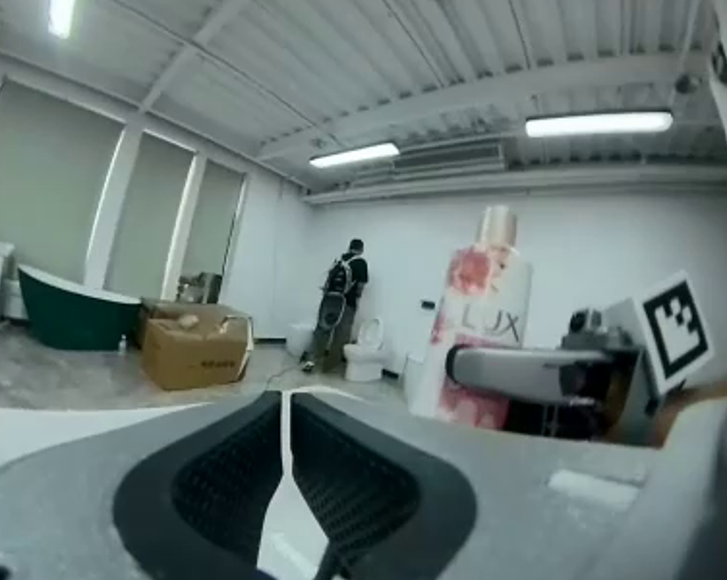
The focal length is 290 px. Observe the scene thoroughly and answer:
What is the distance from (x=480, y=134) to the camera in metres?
2.74

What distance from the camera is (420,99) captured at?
239.6cm

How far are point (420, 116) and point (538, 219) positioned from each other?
1865 mm

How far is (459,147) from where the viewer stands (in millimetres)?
2983

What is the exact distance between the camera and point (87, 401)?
135.8 centimetres

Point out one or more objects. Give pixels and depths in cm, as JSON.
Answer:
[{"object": "person", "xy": [343, 289], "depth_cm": 392.5}, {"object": "bottle", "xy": [484, 325], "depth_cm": 20.6}]

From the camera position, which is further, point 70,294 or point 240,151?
point 240,151

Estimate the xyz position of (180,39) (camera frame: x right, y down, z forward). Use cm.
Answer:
(-125.7, -187.4, 140.2)

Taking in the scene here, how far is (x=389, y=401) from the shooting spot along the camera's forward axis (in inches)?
124.09

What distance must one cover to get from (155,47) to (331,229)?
3608mm

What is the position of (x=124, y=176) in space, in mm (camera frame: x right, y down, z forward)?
(-2776, -1316, 2522)

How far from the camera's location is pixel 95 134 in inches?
83.95

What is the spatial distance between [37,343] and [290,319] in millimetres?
3745

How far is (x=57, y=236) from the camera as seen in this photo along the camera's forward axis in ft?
6.71

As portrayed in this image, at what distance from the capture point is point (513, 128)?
257.6 cm

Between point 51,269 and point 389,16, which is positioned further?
point 51,269

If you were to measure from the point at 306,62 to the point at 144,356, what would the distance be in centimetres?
309.3

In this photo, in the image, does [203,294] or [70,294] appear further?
[203,294]
